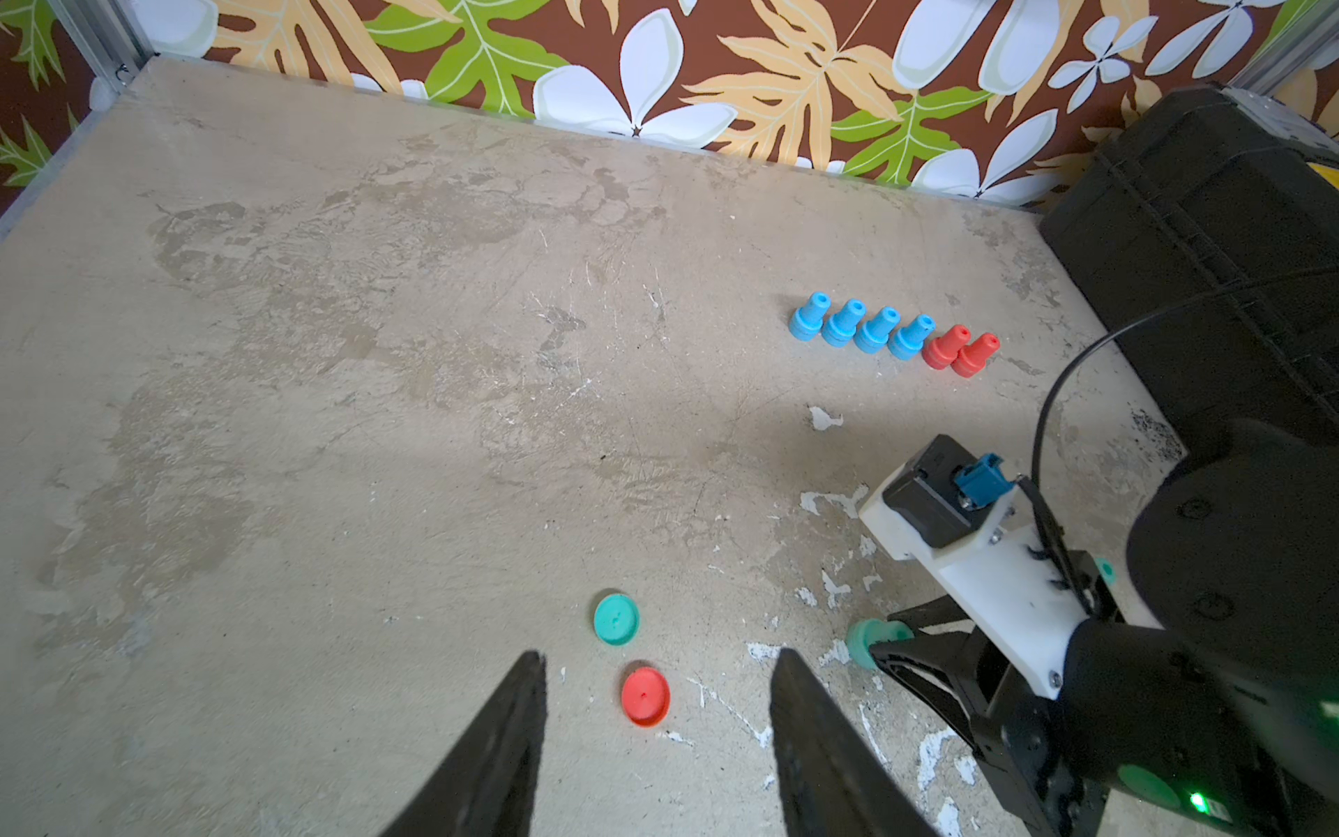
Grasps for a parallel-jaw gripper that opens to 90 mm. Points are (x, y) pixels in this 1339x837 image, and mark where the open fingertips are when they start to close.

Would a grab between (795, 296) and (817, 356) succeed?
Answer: Yes

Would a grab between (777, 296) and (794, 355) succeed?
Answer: No

